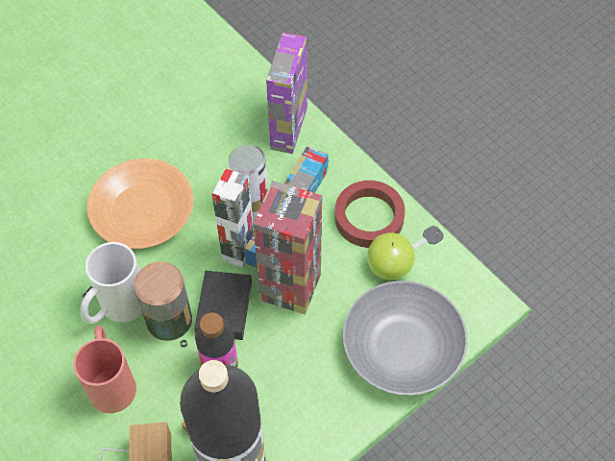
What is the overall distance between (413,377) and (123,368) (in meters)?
0.396

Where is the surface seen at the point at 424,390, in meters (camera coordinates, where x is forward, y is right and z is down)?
(1.328, 0.157, 0.215)

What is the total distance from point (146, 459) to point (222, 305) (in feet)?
0.810

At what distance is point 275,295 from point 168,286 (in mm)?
167

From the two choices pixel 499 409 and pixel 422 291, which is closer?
pixel 422 291

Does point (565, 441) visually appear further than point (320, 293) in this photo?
Yes

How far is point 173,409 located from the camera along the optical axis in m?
1.353

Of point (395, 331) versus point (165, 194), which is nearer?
point (395, 331)

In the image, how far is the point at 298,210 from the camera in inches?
49.46

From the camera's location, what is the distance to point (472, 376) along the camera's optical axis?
2.348 meters

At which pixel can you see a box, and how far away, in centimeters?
[226,299], 141.0 centimeters

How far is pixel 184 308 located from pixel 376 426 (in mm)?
306

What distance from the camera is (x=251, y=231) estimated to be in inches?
56.61

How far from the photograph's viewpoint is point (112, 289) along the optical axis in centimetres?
133.1

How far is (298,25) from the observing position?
2.906 meters

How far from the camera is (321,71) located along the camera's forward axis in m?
2.818

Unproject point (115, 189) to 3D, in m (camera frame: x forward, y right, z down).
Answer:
(1.525, -0.295, -0.063)

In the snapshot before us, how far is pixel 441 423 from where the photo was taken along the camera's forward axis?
229.0 cm

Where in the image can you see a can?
[163,301]
